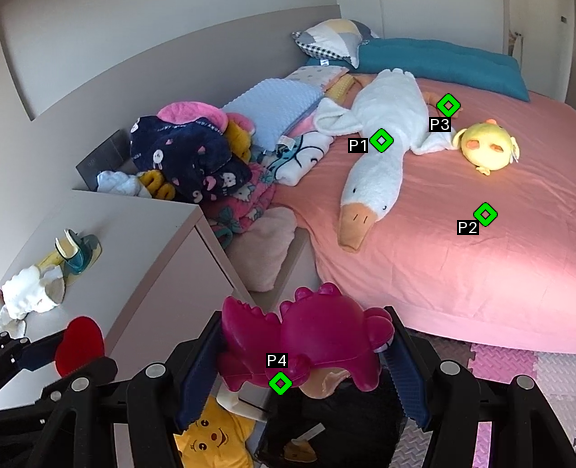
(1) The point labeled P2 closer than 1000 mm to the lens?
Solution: Yes.
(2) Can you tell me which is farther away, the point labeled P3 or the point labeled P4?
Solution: The point labeled P3.
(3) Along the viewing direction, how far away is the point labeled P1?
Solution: 709 mm.
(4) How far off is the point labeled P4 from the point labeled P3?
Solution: 1202 mm.
